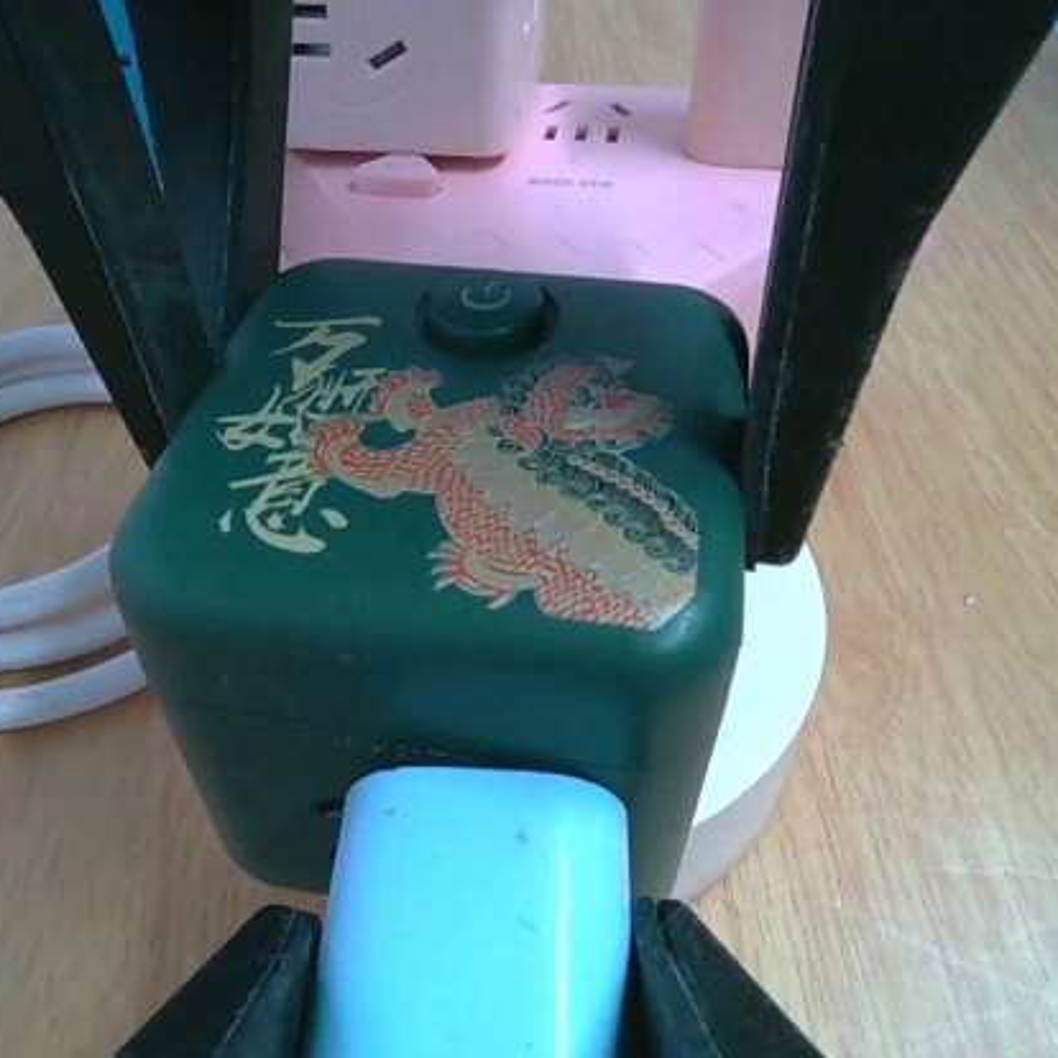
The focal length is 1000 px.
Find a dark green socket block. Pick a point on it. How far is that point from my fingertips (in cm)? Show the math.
Where the fingertips would meet: at (471, 960), depth ≈ 9.5 cm
Dark green socket block: at (435, 530), depth ≈ 8.6 cm
Forward = object depth − fingertip depth = 8.6 − 9.5 = -0.9 cm
Right of the fingertips ≈ -0.3 cm
Down from the fingertips ≈ -4.0 cm
Straight-line distance = √(forward² + right² + down²) = √((-0.9)² + (-0.3)² + (-4.0)²) = 4.1 cm
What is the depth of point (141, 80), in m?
0.115
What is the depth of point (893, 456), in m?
0.220
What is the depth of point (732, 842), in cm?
15.1
